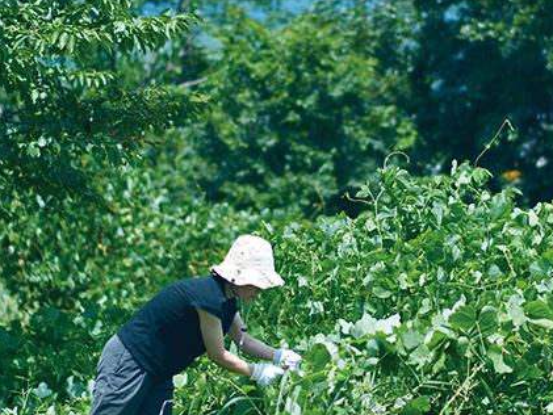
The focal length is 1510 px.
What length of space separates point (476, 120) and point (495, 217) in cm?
2303

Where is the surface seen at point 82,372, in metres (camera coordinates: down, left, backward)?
(0.98, 1.16, -9.05)

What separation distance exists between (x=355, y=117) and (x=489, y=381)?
87.2 ft

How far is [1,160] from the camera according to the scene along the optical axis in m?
9.16

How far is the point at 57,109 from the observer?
916 cm

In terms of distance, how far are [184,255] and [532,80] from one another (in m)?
14.9

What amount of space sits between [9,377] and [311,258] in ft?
6.33

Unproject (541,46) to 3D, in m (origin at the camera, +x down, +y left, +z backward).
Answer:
(-2.91, -4.80, -27.34)

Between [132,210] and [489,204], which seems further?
[132,210]

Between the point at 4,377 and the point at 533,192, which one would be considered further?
the point at 533,192

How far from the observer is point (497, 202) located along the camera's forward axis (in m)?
8.69

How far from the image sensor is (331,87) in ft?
104

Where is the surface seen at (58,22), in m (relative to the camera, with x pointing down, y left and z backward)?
(-0.98, 1.15, -8.07)

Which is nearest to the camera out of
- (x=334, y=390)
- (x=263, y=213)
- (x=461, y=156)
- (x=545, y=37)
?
(x=334, y=390)

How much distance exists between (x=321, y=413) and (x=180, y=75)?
3611 centimetres

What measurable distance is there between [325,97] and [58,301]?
1755 cm

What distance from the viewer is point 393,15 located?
3485 cm

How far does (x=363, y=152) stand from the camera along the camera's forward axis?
109 ft

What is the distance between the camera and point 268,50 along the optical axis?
32646mm

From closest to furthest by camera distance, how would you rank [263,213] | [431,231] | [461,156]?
[431,231] → [263,213] → [461,156]

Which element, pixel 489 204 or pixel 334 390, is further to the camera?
pixel 489 204

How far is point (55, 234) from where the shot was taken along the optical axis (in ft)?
52.6

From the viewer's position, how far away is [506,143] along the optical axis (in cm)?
3110
